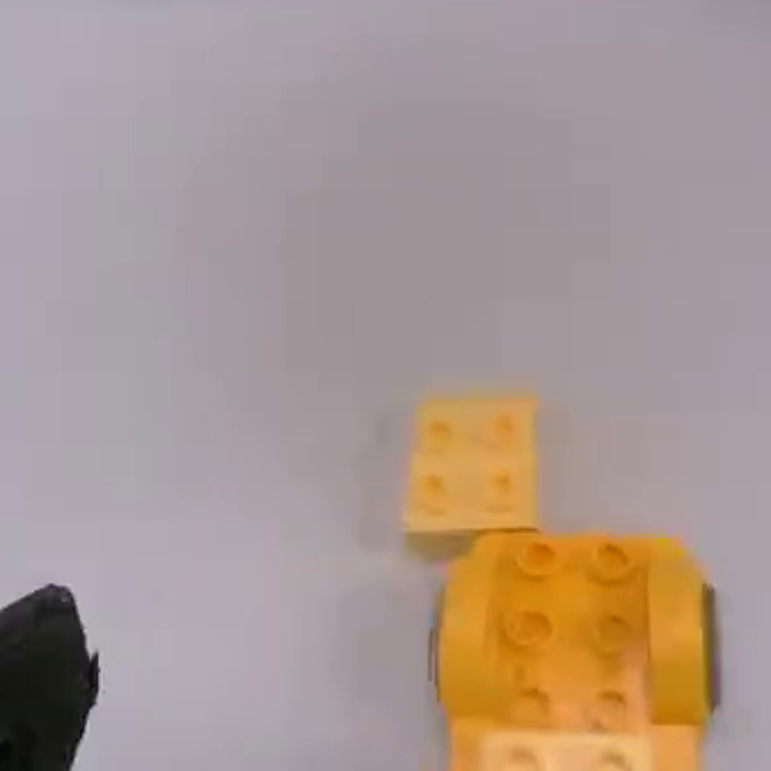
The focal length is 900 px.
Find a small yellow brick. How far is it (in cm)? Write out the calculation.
Pixel: (472, 467)
Edge pixels: (405, 471), (535, 468)
Size in pixels = √((535 - 405)² + (471 - 468)²) = 130 px
Real size ≈ 3.3 cm
Depth = focal length · real size / size in pixels = 900 · 3.3 / 130 = 22.8 cm
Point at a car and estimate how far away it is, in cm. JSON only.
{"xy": [575, 655], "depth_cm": 19.2}
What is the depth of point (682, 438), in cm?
25.0
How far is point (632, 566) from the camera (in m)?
0.20
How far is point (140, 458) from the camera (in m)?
0.26
